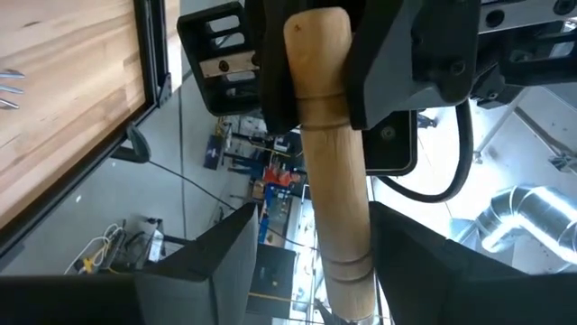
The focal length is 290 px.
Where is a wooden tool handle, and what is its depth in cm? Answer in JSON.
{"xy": [317, 28], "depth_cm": 6.7}
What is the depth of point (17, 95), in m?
0.33
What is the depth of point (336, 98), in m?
0.07
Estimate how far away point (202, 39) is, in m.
0.16
